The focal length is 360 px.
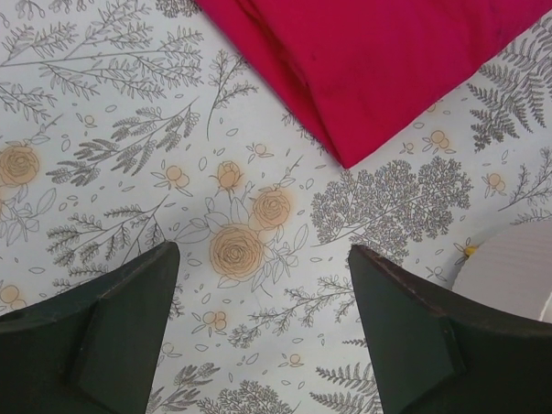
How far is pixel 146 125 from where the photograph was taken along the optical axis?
9.76 inches

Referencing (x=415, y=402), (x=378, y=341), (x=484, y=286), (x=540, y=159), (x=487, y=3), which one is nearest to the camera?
(x=415, y=402)

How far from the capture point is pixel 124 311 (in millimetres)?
95

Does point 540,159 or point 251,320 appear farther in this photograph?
point 540,159

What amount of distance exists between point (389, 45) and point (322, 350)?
22.7 cm

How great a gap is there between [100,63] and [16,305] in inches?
6.92

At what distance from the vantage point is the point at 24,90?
0.23 meters

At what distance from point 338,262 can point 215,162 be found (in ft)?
0.39

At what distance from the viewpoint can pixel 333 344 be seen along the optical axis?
0.27 m

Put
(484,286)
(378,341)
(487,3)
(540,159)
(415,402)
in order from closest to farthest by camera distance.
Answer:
1. (415,402)
2. (378,341)
3. (484,286)
4. (487,3)
5. (540,159)

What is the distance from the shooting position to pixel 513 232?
0.25 m

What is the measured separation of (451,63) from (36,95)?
293mm

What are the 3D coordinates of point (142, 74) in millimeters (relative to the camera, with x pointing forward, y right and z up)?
(246, -93, 92)

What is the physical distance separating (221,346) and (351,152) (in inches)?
6.63

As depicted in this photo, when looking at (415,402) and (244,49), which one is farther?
(244,49)

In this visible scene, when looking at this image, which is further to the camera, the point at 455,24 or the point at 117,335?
the point at 455,24

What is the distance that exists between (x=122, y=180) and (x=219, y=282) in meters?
0.10

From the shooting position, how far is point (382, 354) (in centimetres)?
11.1

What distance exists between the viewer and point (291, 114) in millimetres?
263

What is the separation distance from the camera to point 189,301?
256 mm

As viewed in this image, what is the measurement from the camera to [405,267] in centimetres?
28.1

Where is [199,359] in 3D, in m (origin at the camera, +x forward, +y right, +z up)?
(0.259, -0.056, -0.111)

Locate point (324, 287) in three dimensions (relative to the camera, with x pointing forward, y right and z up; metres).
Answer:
(0.271, 0.036, -0.060)
